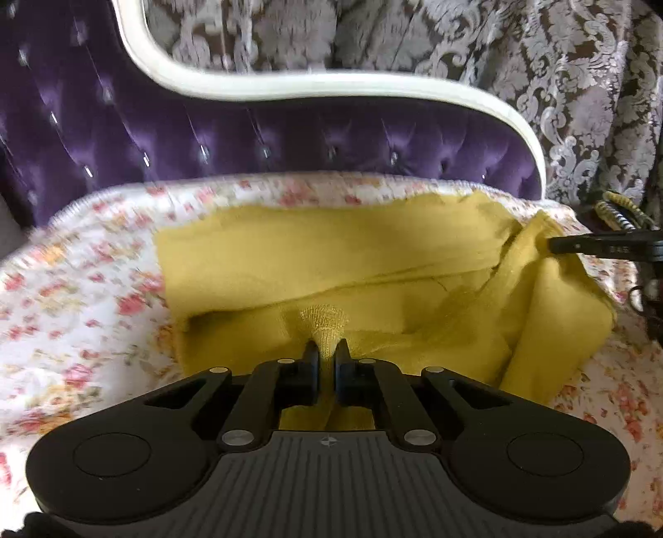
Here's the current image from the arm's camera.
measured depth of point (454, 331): 18.5 cm.
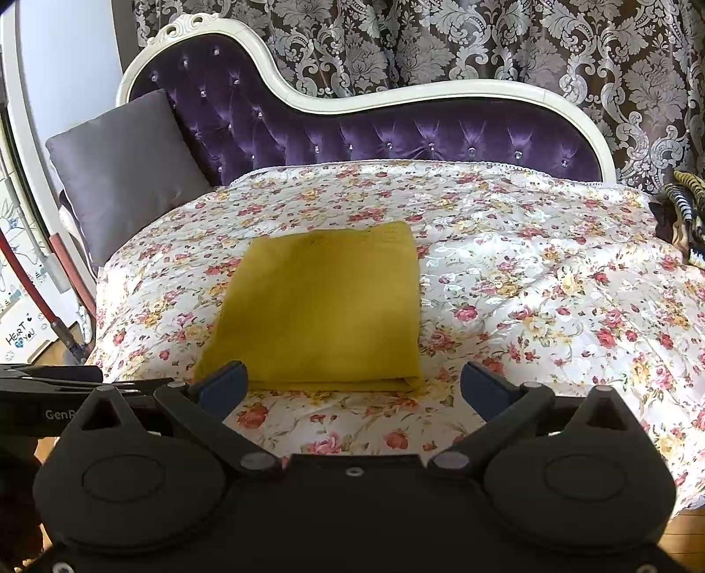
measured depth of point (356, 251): 35.3 cm.
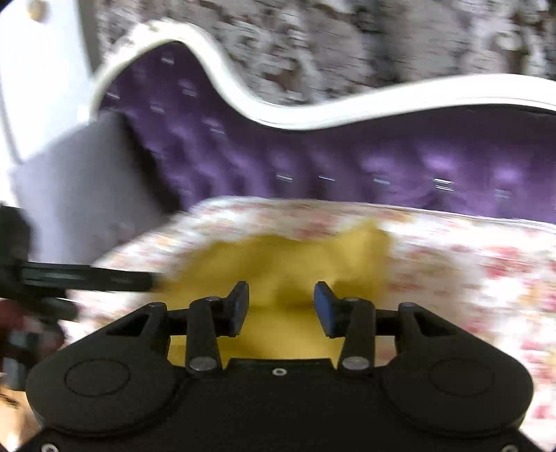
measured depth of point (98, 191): 45.3 cm.
